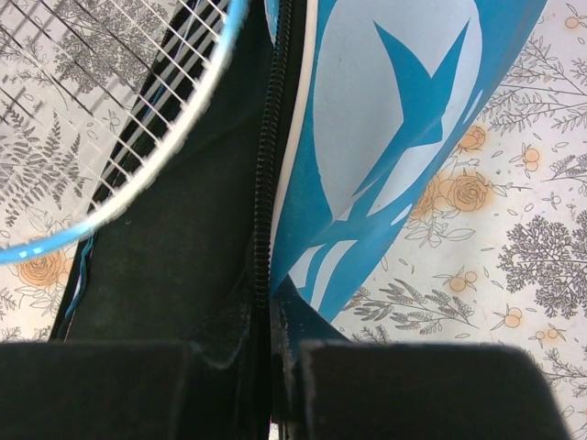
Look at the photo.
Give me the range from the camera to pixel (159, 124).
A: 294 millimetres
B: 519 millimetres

A: 294 millimetres

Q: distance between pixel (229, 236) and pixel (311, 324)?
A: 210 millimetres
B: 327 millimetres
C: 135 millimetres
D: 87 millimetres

A: 210 millimetres

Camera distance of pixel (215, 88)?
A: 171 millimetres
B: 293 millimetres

B: 293 millimetres

